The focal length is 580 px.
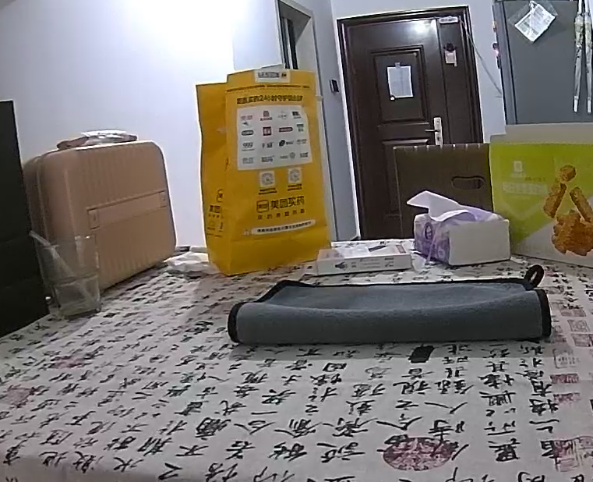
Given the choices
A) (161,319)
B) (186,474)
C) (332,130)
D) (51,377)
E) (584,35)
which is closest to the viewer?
(186,474)

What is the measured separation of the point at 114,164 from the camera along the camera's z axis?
93.3 cm

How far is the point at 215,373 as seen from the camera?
0.486 metres

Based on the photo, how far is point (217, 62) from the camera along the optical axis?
3240 millimetres

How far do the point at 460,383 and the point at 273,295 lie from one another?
0.293 metres

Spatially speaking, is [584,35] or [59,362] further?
[584,35]

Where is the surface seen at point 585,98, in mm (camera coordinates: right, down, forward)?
(1667, -918, 3064)

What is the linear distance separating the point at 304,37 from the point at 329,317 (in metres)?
4.468

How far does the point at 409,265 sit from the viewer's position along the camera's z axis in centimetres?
80.3

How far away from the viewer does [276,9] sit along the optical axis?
3.958m

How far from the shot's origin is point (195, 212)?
3442mm

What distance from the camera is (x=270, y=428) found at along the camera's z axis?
1.209 ft

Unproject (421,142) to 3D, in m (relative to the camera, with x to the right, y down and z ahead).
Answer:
(1.111, -0.916, 5.118)

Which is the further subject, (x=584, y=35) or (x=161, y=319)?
(x=584, y=35)

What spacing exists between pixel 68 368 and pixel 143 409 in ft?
0.562

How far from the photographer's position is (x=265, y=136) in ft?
2.820

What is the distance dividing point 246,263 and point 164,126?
8.828 ft

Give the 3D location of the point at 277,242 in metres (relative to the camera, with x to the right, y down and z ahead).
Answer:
(-0.030, 0.002, 0.904)

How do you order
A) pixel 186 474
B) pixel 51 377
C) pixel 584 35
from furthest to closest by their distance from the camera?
pixel 584 35 → pixel 51 377 → pixel 186 474

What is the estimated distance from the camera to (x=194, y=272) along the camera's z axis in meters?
0.947

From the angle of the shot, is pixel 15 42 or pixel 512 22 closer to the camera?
pixel 512 22

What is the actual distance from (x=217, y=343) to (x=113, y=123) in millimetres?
3226

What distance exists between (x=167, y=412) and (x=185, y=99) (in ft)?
10.242
